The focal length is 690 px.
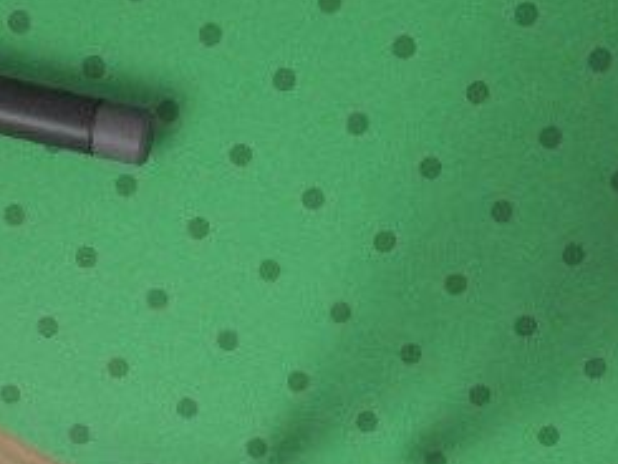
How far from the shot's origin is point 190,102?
16.2 cm

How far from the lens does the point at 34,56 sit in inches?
6.26

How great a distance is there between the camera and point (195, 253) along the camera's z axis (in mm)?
163

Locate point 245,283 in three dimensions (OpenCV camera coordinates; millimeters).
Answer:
(-15, 12, 164)

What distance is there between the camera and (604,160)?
16.9cm

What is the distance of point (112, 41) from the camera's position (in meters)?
0.16

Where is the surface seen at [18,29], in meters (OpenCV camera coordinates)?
(-0.067, -0.046, 0.159)

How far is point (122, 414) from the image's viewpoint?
163 millimetres

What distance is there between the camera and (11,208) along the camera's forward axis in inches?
6.29

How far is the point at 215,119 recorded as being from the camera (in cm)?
16.2

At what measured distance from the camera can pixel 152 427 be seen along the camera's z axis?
164 mm
